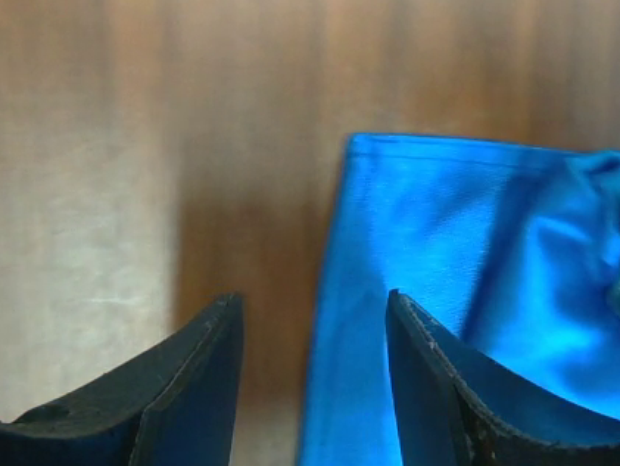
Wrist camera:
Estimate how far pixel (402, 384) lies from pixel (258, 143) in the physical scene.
About 7.0 cm
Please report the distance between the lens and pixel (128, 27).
About 14.5 cm
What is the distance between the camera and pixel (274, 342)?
About 15.8 cm
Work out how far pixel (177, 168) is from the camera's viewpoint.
About 15.0 cm
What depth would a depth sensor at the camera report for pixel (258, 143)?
About 15.2 cm
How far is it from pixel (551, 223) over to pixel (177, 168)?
About 10.1 cm
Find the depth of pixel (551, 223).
About 15.6 cm
